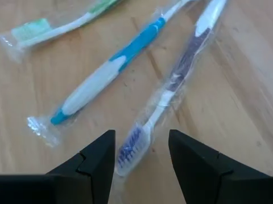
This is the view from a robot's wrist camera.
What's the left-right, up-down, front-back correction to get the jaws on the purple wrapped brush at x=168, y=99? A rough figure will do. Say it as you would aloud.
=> One inch to the right / one inch up / one inch forward
